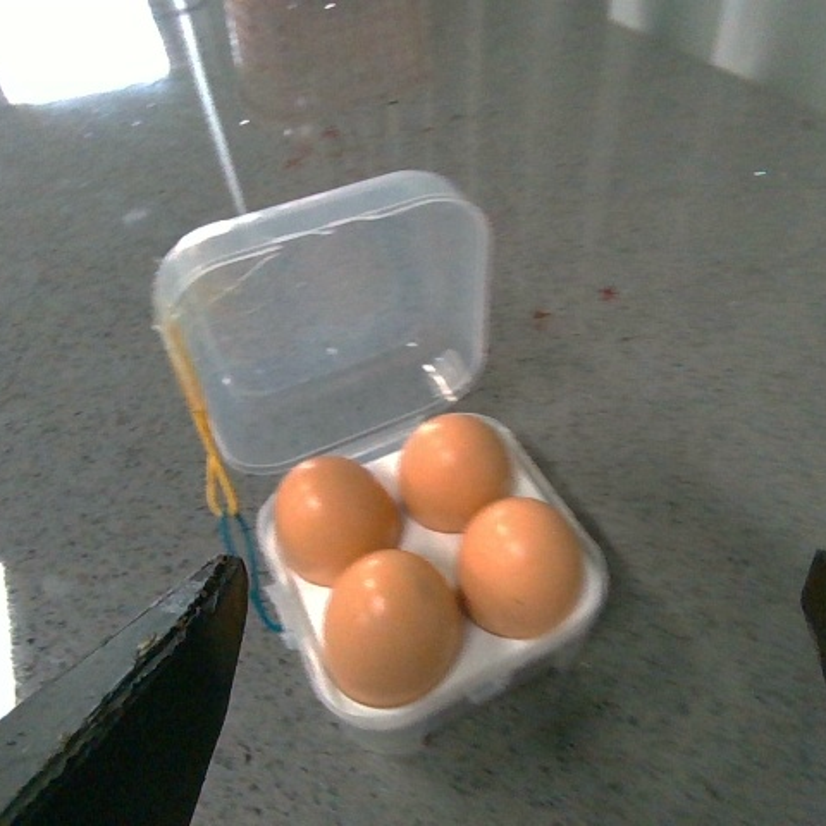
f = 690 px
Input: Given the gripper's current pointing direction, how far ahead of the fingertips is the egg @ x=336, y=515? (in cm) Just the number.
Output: 10.1
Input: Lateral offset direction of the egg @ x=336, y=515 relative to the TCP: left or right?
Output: left
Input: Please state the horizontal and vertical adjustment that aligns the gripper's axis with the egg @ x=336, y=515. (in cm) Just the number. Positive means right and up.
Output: [-4.7, -6.7]
